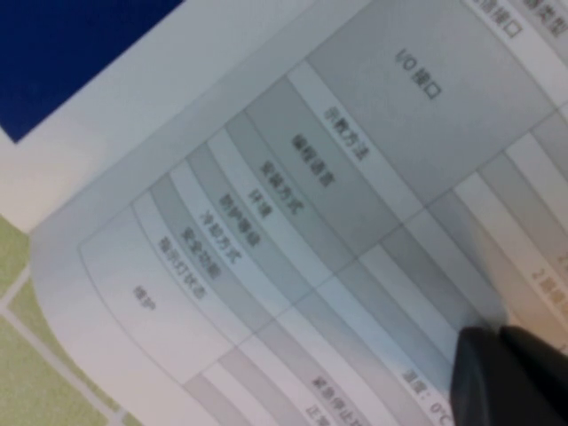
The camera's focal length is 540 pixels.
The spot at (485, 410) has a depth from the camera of 0.088 m.
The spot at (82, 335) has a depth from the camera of 0.135 m.
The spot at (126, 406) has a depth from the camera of 0.137 m.
